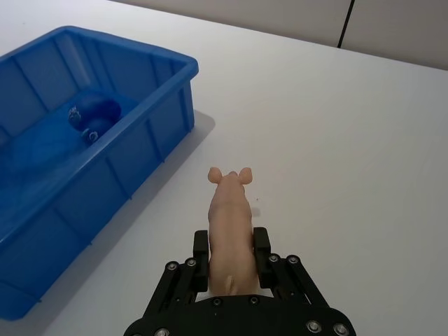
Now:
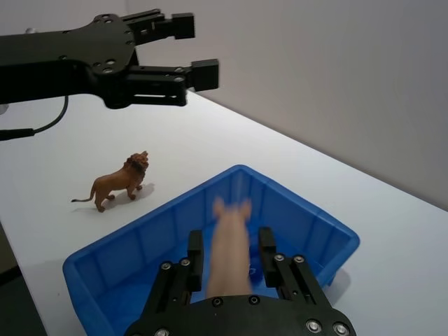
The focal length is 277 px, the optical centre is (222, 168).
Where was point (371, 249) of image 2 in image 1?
[237, 90]
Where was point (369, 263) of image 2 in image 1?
[235, 102]
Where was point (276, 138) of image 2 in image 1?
[139, 12]
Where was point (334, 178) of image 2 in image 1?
[203, 38]
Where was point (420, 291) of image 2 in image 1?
[282, 113]
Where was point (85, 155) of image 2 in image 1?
out of view
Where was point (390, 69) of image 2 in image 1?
out of view
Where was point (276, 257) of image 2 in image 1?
on the gripper
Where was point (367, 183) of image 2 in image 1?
[238, 34]
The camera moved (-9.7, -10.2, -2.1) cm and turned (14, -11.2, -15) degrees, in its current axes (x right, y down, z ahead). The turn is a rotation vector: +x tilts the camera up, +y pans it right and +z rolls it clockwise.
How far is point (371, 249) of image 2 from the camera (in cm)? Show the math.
In image 1: (237, 90)
Lens distortion: small
Without the rotation = (237, 90) rotated by (-14, 11.2, 15) degrees = (302, 171)
Shift in y = 171 − 249 = -78 px
Pixels from centre = 171 − 168 = 3 px
Depth = (focal length × move down − pixels from centre × move ahead) ÷ shift = (277 × (-10.2) − 3 × (-2.1)) ÷ (-78) = (-2825.4 − (-6.3)) ÷ (-78) = -2819.1 ÷ (-78) = 36.1 cm
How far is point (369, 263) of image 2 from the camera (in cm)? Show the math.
In image 1: (235, 102)
Lens distortion: small
Without the rotation = (235, 102) rotated by (-14, 11.2, 15) degrees = (297, 182)
Shift in y = 182 − 263 = -81 px
Pixels from centre = 182 − 168 = 14 px
Depth = (focal length × move down − pixels from centre × move ahead) ÷ shift = (277 × (-10.2) − 14 × (-2.1)) ÷ (-81) = (-2825.4 − (-29.4)) ÷ (-81) = -2796 ÷ (-81) = 34.5 cm
